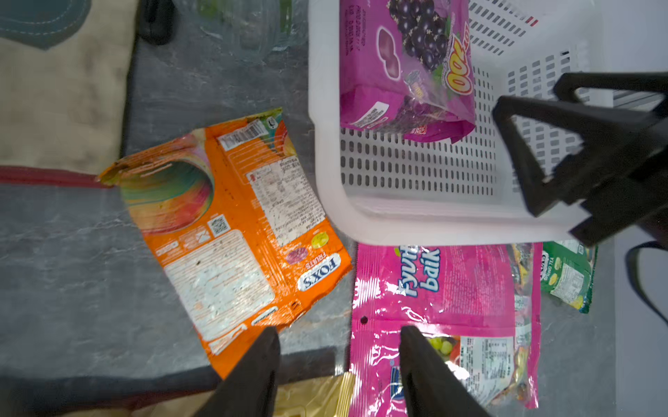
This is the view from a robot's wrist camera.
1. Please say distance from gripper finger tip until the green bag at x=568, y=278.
approximately 0.440 m
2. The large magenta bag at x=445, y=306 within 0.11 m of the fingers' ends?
no
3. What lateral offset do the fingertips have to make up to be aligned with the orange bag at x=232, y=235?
left: 0.076 m
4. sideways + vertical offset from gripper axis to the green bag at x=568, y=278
right: 0.352 m and down: 0.164 m
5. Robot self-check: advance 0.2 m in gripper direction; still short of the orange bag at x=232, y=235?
no
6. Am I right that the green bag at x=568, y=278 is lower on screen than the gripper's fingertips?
no
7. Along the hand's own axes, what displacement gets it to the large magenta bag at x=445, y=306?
right: 0.113 m, down: 0.109 m and forward: 0.110 m
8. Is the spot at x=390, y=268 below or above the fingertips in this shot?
above
